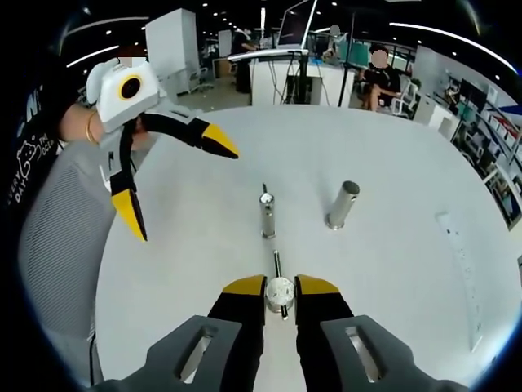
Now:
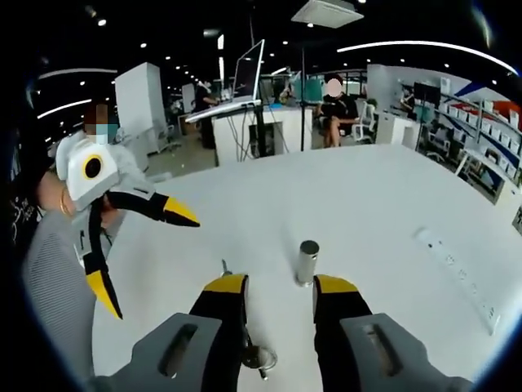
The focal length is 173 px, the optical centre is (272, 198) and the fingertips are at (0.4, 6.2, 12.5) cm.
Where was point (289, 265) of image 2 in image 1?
[322, 208]
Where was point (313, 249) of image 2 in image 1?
[354, 189]
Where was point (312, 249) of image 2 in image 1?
[354, 189]
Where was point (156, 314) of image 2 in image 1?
[178, 244]
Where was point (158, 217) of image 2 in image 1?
[194, 143]
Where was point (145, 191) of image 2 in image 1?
[185, 115]
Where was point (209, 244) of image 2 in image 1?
[244, 176]
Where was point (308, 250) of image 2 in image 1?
[350, 189]
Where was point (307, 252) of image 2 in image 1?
[348, 191]
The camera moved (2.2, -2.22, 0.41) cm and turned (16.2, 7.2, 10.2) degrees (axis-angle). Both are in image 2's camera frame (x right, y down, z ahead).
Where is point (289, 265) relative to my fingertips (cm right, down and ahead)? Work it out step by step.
Same point in image 1: (322, 208)
Lens distortion: small
Without the rotation = (322, 208) rotated by (-16.2, -7.2, -10.2) degrees = (306, 250)
Shift in x = 306 − 289 = 17 px
Pixels from centre = 306 − 272 = 34 px
Depth = (focal length × move right − pixels from centre × move ahead) / shift = (173 × 2.2 − 34 × 0.41) / 17 = (380.6 − 13.94) / 17 = 366.66 / 17 = 21.6 cm
Right of the camera ≈ 2.3 cm
Down from the camera ≈ 8.9 cm
Offset = (right, down, depth) − fingertips = (2.3, 8.9, 21.6) − (0.4, 6.2, 12.5) = (1.9, 2.7, 9.1) cm
Between the fingers? no
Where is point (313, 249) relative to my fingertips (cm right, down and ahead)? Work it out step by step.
Same point in image 1: (354, 189)
Lens distortion: too large to triangulate
Depth by eye ≈ 16.1 cm
Right of the camera ≈ 4.0 cm
Down from the camera ≈ 5.0 cm
Offset = (right, down, depth) − fingertips = (4.0, 5.0, 16.1) − (0.4, 6.2, 12.5) = (3.6, -1.2, 3.6) cm
Between the fingers? no
